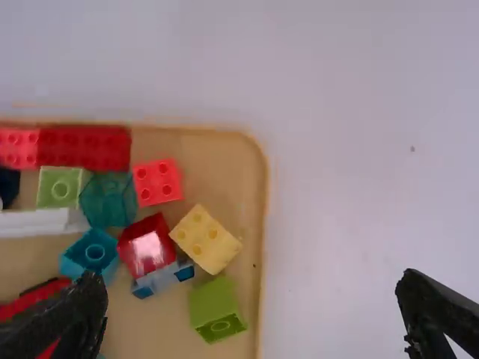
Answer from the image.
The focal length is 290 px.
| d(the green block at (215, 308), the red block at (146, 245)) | 66mm |
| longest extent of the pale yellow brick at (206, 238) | 50mm |
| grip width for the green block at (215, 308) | 35mm |
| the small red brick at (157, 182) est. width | 35mm |
